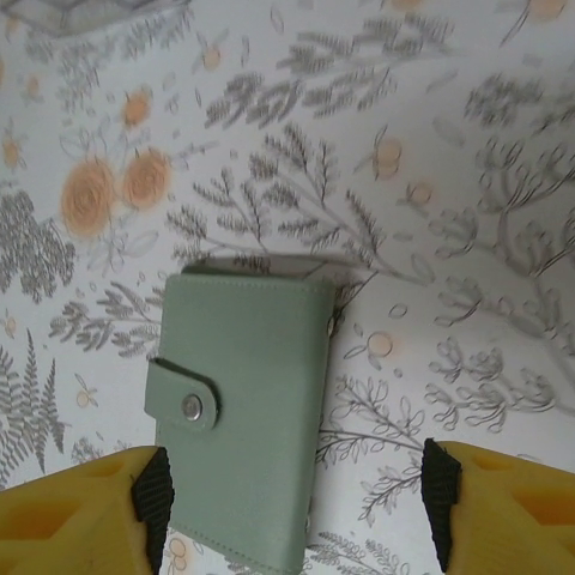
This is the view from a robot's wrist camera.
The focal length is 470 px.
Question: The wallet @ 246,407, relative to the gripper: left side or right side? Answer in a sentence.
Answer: To line up with the wallet @ 246,407, the gripper must shift left.

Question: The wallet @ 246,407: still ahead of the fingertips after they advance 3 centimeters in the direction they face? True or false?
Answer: True

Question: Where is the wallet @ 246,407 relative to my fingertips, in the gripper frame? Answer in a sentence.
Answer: It's 1.7 centimeters to the left, 4.1 centimeters down and 6.7 centimeters forward.

